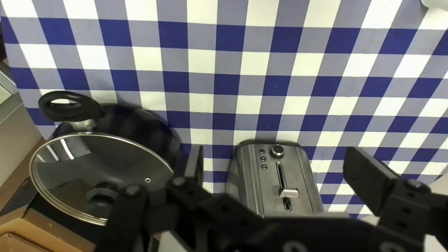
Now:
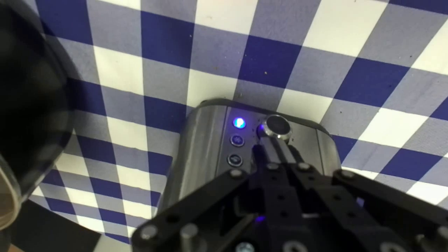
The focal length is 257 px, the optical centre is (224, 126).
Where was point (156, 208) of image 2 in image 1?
hidden
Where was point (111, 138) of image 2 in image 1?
hidden
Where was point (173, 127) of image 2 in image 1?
[227, 156]
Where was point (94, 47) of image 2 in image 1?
[190, 128]
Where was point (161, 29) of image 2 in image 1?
[221, 117]
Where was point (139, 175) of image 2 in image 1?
[207, 185]
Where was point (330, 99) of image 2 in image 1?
[299, 131]
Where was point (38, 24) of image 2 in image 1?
[166, 124]
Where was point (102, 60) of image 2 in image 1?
[194, 132]
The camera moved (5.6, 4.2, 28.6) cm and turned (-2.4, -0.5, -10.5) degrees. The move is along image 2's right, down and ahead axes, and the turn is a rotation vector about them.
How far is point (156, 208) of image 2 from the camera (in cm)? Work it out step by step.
Same point in image 1: hidden, so can't triangulate
Estimated depth ≈ 39.4 cm
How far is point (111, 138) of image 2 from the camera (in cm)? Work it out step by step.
Same point in image 1: hidden, so can't triangulate
Estimated depth ≈ 30.6 cm
